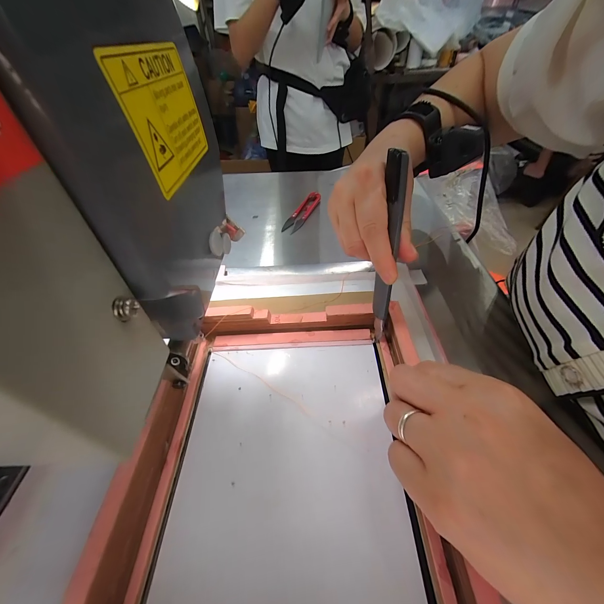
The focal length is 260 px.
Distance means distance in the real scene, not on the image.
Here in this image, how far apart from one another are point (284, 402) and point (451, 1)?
2.279 metres

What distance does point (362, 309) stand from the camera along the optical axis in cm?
23.5

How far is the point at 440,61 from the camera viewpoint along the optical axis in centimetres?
158.7

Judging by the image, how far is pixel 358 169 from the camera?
18.7 cm

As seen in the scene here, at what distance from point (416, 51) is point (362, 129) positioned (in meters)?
0.476

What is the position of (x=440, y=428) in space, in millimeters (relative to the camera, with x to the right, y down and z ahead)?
(66, 60, 124)

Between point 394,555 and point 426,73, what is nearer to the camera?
point 394,555

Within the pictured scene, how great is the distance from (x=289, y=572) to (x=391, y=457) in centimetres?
8.6

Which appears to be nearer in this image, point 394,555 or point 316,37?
point 394,555

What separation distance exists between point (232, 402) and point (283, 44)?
38.03 inches

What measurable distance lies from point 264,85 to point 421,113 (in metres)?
0.901

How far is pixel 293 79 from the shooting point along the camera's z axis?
837mm

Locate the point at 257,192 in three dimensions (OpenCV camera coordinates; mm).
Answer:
(-82, -202, 480)

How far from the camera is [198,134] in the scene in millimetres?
121

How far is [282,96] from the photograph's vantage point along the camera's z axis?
86.0 cm

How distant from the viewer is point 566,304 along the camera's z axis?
175 mm

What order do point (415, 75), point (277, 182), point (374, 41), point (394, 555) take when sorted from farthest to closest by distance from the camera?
point (415, 75)
point (374, 41)
point (277, 182)
point (394, 555)

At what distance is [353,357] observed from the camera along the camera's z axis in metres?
0.226

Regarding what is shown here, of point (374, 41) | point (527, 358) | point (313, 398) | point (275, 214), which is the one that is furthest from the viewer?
point (374, 41)

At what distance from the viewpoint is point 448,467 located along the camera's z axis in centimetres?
11.3

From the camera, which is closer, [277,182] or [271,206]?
[271,206]

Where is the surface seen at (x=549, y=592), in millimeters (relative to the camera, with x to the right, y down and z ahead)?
(90, 105, 94)

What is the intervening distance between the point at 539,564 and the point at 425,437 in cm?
5.2
